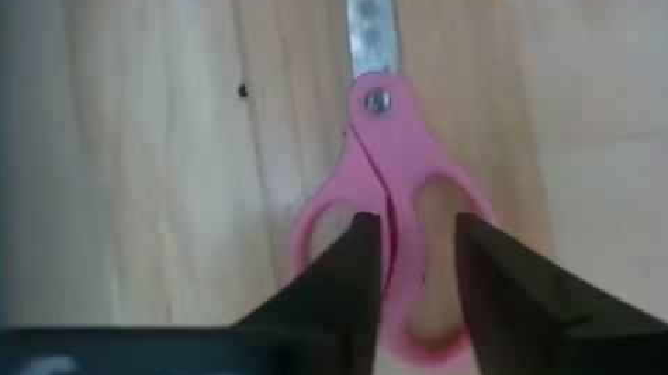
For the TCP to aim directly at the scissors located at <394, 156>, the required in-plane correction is 7 millimetres to the left and 14 millimetres up.
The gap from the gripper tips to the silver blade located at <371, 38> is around 56 millimetres.
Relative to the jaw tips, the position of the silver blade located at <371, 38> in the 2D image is higher.
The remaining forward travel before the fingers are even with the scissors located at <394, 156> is 14 millimetres.
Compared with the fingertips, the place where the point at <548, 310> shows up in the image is lower.
